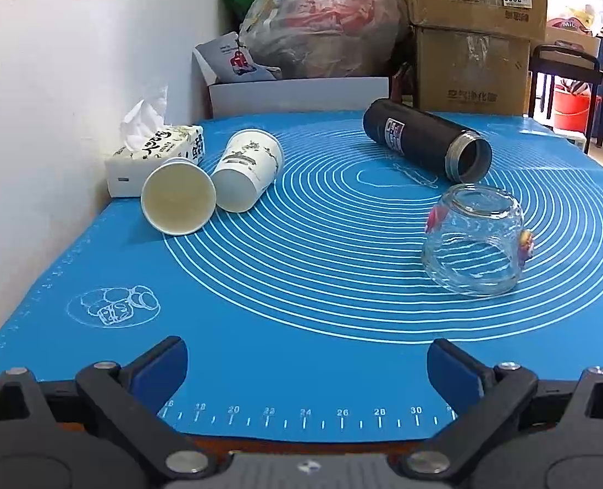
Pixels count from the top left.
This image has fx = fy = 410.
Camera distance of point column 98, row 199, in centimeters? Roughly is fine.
45 centimeters
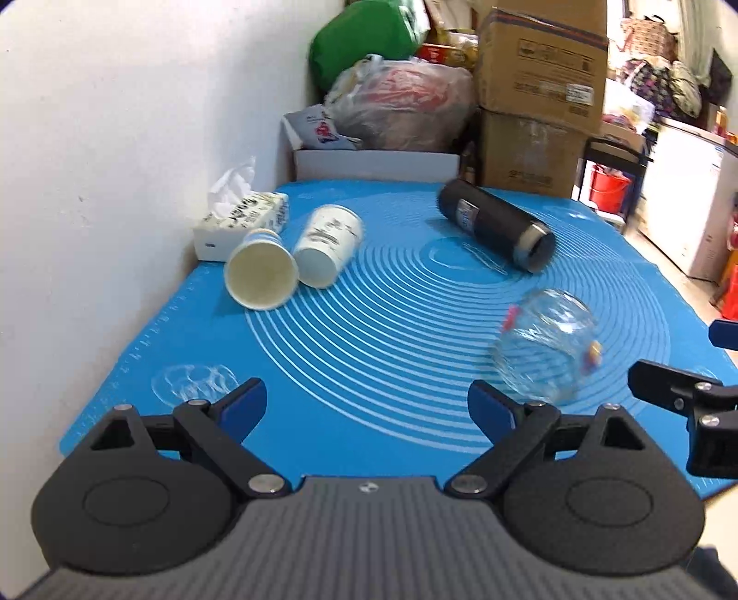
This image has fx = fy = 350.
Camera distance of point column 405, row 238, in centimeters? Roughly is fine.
46 centimeters
